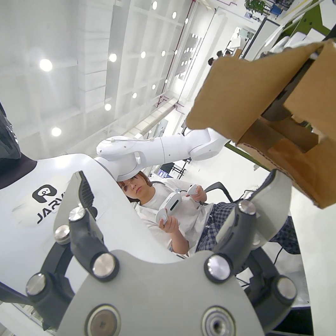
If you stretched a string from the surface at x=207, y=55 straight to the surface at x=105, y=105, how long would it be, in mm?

4359 millimeters.

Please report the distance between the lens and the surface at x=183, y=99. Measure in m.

6.661 meters.

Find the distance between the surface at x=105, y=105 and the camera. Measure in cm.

473.4 centimeters.

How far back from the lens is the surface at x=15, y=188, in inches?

9.7 inches.

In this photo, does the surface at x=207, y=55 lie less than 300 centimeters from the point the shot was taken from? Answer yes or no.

No.

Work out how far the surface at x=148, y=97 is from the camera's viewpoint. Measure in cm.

616.5 centimeters.

